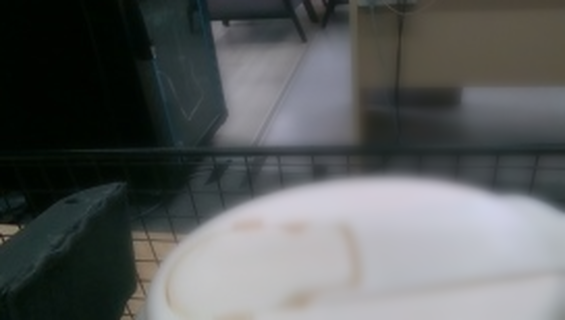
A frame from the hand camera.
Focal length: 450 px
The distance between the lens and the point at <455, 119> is 1.93 metres.
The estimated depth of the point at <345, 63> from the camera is 2.69 metres.
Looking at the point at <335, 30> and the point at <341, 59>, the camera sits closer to the point at <341, 59>.
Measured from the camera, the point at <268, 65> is 2.81 metres away.
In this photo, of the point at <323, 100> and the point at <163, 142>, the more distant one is the point at <323, 100>.
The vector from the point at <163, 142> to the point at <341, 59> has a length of 1.61 metres.
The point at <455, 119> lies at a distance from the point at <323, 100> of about 0.65 metres.
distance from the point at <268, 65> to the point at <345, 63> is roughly 0.47 metres
